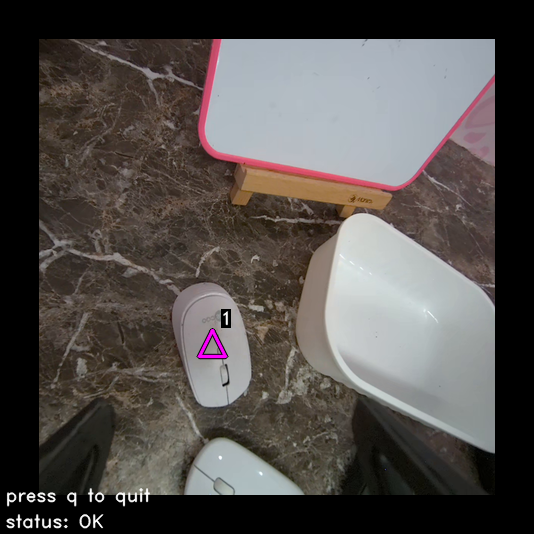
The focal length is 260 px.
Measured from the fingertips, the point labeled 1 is 0.113 m away.
